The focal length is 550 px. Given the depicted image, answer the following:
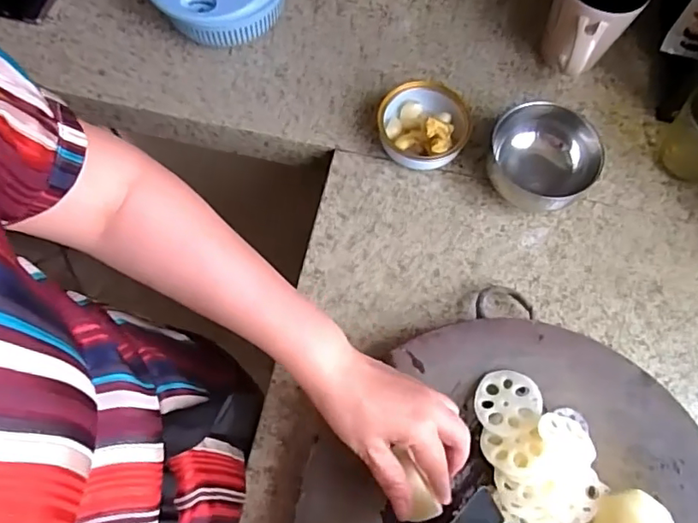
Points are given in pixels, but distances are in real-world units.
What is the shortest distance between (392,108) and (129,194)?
1.148 ft

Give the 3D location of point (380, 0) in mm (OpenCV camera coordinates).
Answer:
(40, -332, 693)

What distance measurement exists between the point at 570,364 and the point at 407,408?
0.188 m

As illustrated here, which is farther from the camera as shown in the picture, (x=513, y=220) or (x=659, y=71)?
(x=659, y=71)

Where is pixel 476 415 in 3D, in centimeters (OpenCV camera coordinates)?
(10.8, 13.0, 46.5)

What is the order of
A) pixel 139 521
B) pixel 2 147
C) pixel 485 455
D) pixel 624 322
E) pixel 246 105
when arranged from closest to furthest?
pixel 2 147
pixel 139 521
pixel 485 455
pixel 624 322
pixel 246 105

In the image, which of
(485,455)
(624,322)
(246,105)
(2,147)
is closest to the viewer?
(2,147)

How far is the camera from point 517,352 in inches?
19.55

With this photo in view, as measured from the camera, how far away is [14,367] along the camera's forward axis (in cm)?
19.2

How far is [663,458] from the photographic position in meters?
0.465

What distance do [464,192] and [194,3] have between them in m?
0.361

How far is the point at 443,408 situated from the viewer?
1.367 ft

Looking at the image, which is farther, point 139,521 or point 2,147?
point 139,521

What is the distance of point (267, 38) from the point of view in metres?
0.666

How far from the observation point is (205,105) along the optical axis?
0.633 meters

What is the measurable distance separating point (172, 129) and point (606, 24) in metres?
0.496

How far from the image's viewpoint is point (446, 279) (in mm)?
565

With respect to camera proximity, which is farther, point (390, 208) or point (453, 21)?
point (453, 21)

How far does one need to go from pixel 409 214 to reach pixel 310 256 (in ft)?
0.382

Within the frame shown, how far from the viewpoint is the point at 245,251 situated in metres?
0.392

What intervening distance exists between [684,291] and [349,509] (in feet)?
1.319

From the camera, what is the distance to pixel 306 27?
678 millimetres

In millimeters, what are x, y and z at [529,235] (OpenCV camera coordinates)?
(192, -28, 586)
